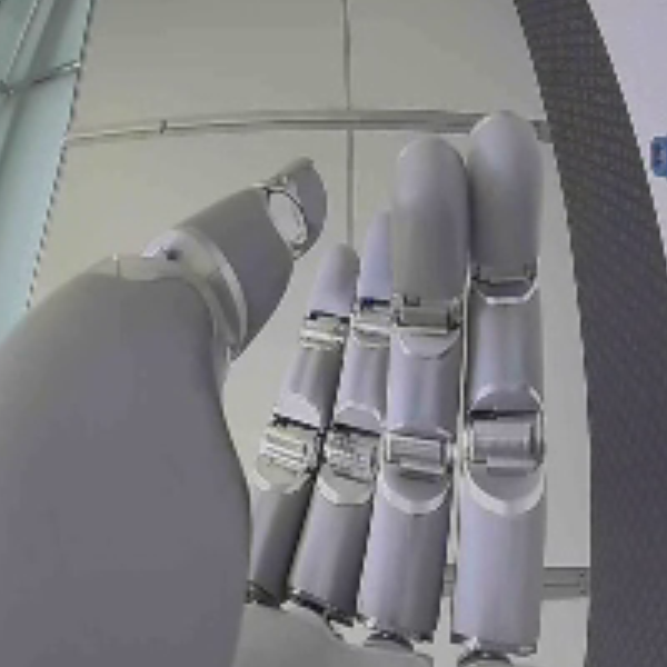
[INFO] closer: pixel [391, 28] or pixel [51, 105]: pixel [391, 28]
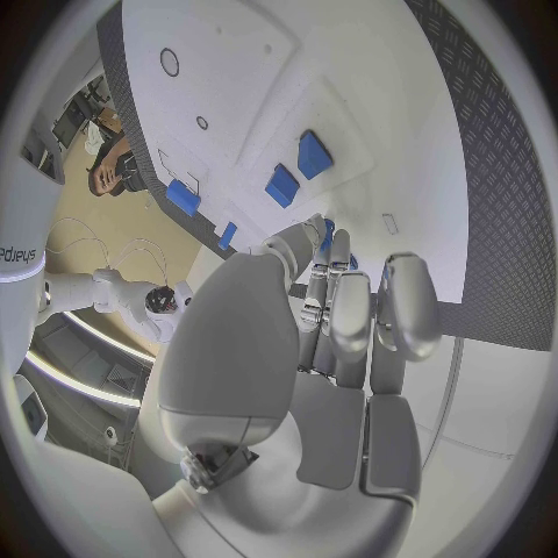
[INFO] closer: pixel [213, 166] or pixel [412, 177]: pixel [412, 177]
